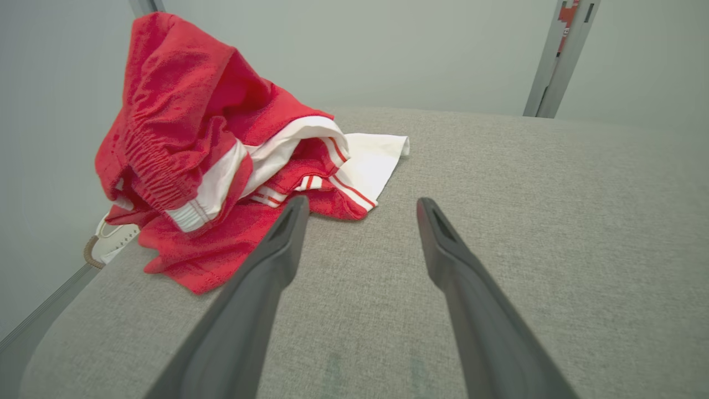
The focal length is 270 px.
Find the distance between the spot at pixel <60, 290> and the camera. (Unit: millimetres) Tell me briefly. I'd say 538 millimeters.
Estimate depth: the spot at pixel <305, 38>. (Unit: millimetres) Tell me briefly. About 678 millimeters.
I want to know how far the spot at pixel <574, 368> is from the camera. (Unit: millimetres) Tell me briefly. It's roughly 148 millimeters from the lens.
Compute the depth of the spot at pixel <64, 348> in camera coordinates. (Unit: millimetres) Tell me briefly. About 180 millimeters from the camera.
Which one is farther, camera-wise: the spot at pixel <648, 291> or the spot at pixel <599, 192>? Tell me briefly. The spot at pixel <599, 192> is more distant.
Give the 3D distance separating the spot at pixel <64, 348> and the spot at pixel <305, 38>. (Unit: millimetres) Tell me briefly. I'd say 712 millimeters.
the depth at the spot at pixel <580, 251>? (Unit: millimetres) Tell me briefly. Roughly 200 millimeters.
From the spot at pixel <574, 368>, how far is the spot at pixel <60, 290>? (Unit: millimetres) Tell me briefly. Around 855 millimeters.
